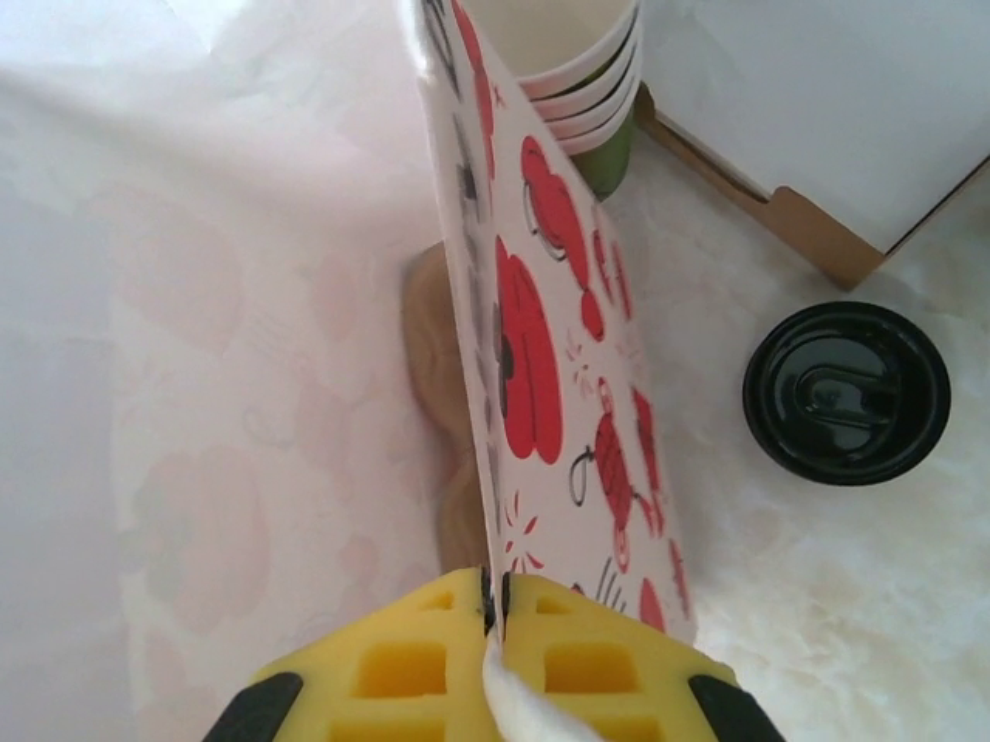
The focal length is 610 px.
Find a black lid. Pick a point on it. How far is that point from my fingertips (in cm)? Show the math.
Where the fingertips would meet: at (499, 607), depth ≈ 9.3 cm
Black lid: at (846, 394), depth ≈ 30.6 cm
Forward = object depth - fingertip depth = 30.6 - 9.3 = 21.3 cm
Right of the fingertips ≈ 17.8 cm
Down from the fingertips ≈ -2.6 cm
Total distance = √(forward² + right² + down²) = √(21.3² + 17.8² + (-2.6)²) = 27.9 cm
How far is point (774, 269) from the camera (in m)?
0.34
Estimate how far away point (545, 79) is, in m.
0.22
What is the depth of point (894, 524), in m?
0.31
